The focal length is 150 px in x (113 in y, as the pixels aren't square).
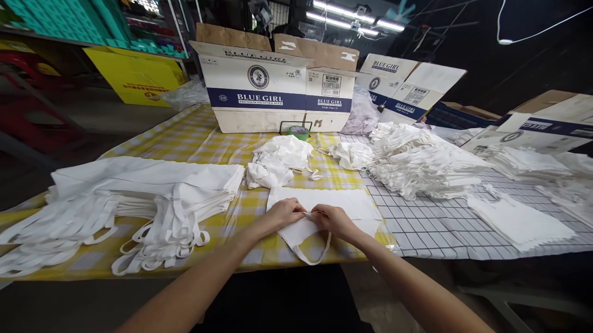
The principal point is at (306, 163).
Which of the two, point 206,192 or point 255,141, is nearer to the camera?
point 206,192

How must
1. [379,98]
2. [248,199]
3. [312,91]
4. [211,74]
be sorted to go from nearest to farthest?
[248,199] → [211,74] → [312,91] → [379,98]

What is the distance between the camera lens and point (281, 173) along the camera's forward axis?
457 millimetres

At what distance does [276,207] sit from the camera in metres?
0.320

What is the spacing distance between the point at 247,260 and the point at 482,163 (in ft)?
2.305

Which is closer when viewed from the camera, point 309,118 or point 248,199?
point 248,199

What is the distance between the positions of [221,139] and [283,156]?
0.972 feet

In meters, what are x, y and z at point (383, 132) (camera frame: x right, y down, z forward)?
(0.439, -0.234, 0.834)

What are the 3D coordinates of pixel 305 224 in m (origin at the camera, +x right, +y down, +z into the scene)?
(-0.001, 0.199, 0.357)

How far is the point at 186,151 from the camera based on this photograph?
19.68 inches

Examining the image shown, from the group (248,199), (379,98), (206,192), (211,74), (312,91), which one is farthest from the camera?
(379,98)

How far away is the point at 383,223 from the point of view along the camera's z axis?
40.5 cm

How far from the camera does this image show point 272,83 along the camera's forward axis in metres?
0.561

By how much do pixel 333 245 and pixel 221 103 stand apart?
0.689 meters

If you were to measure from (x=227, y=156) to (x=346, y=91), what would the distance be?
25.29 inches

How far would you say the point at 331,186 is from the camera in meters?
0.485

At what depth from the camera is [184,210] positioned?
289mm

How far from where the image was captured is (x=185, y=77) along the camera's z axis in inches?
79.57

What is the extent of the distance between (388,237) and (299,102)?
698 mm

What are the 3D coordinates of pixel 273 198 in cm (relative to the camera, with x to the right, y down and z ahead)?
(-8.8, 13.0, 39.9)

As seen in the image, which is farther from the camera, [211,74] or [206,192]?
[211,74]

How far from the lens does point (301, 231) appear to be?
342 mm

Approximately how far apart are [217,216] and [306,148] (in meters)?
0.394
